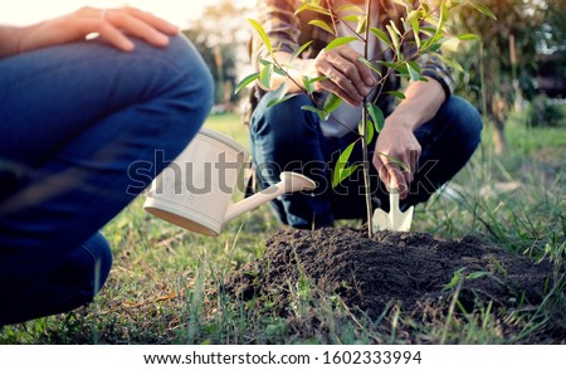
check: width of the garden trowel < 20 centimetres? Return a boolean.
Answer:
true
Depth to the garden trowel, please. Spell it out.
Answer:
two hundred centimetres
